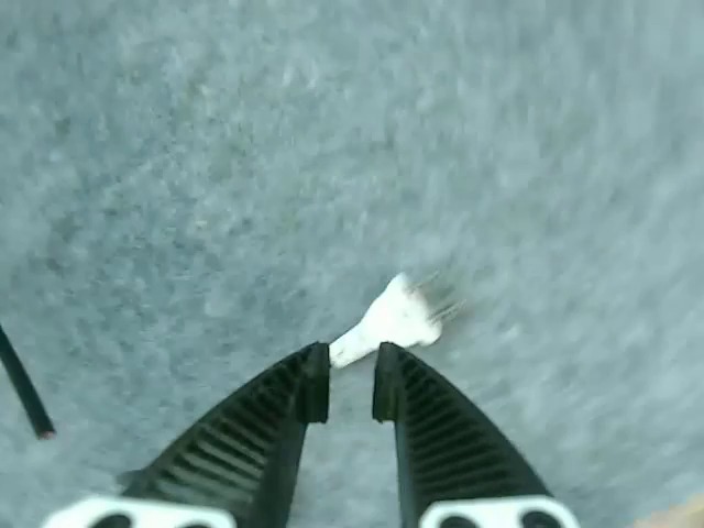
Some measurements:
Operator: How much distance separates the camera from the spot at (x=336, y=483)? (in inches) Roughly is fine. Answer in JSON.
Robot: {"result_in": 8}
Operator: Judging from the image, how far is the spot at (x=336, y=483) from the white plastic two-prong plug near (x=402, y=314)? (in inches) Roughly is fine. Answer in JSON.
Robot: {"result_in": 3}
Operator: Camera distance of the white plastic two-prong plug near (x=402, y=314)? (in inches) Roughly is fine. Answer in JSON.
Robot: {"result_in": 7}
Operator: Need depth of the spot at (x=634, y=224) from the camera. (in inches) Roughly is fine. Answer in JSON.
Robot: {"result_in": 6}
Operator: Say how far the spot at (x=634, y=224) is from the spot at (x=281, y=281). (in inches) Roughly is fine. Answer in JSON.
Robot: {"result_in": 5}
